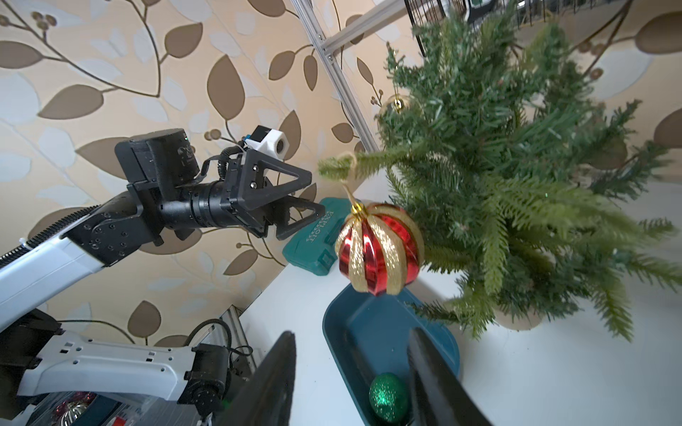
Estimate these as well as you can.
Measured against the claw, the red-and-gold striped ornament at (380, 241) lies right.
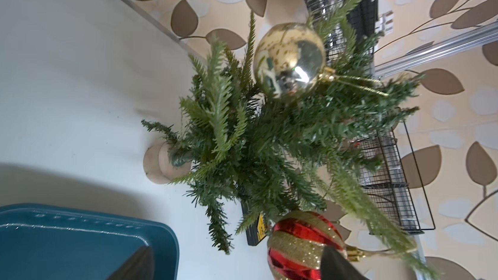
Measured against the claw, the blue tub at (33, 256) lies left.
